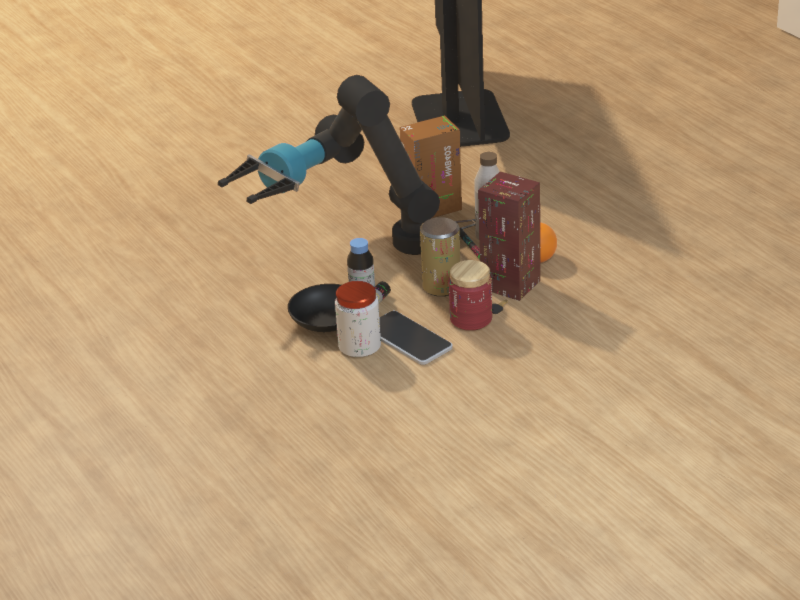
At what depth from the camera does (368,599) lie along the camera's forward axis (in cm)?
235.3

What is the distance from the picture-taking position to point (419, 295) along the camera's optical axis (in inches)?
116.79

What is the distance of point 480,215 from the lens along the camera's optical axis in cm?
289.2

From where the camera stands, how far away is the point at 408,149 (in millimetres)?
3111

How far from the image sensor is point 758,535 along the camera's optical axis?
7.952ft

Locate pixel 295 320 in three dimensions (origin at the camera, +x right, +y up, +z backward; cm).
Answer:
(-17.2, -3.4, -286.7)

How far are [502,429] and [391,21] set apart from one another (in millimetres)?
1502

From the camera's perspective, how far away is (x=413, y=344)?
9.292 ft

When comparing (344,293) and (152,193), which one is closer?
(344,293)

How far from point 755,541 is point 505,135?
1.223m

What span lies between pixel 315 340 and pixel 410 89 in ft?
2.990

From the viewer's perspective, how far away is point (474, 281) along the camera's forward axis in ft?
9.237

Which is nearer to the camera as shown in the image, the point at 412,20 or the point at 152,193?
the point at 152,193

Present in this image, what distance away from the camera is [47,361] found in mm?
2854

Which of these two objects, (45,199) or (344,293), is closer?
(344,293)

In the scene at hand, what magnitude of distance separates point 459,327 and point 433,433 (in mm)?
275

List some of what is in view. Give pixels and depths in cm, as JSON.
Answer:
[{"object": "bottle", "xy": [360, 262], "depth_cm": 292.2}, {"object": "can", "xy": [438, 254], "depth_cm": 290.9}]

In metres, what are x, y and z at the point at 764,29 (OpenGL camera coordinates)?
(0.789, 0.585, -3.773)
